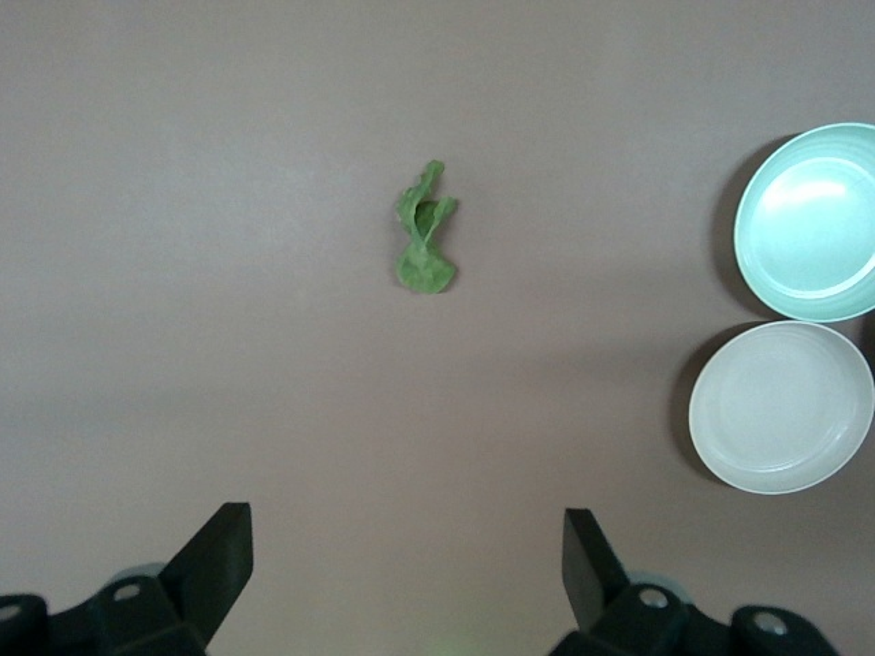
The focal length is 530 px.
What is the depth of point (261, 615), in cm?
65.8
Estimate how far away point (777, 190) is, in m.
0.54
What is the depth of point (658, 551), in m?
0.63
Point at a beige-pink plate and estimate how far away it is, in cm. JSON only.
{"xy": [779, 409], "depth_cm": 58.5}
